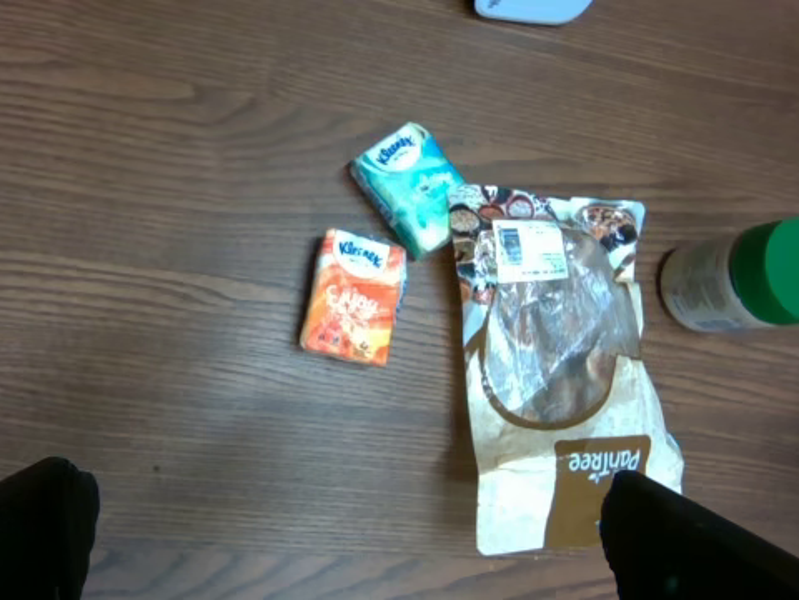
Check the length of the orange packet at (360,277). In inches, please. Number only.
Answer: 3
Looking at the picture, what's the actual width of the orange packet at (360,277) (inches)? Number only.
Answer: 2
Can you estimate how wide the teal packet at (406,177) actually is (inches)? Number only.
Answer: 3
